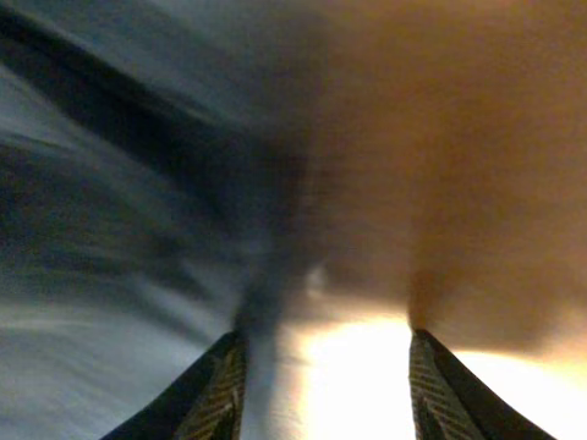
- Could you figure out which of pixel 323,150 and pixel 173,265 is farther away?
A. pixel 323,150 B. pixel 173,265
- B. pixel 173,265
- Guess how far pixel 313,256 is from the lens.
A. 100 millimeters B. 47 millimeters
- A. 100 millimeters
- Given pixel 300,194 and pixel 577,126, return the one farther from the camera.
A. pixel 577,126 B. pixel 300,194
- B. pixel 300,194
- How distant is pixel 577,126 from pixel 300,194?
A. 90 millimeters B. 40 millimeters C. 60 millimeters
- C. 60 millimeters
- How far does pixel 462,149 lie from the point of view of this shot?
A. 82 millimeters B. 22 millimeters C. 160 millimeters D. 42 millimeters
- A. 82 millimeters
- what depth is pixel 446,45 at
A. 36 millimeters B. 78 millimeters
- B. 78 millimeters
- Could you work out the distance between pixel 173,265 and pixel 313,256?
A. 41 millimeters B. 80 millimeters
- A. 41 millimeters
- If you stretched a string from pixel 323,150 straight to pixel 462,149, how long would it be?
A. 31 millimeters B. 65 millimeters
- A. 31 millimeters
